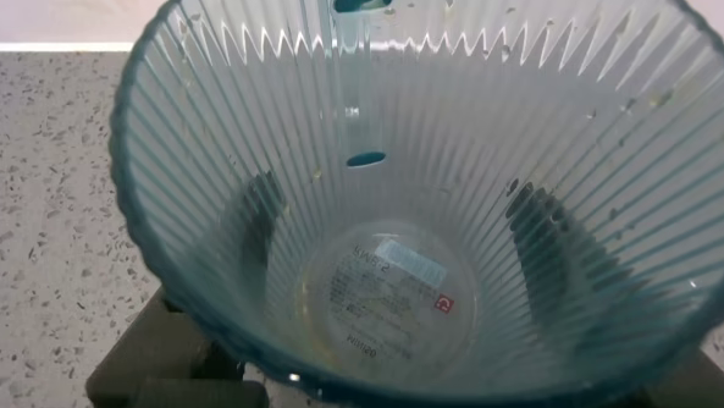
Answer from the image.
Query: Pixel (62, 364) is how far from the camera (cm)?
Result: Around 14.0 cm.
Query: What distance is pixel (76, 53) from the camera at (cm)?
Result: That's 22.9 cm.
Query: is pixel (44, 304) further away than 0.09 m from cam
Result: Yes
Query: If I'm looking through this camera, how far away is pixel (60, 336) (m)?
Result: I'd estimate 0.145 m.
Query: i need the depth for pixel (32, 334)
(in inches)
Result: It's 5.7 in away.
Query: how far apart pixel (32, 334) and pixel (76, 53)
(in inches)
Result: It's about 6.5 in.
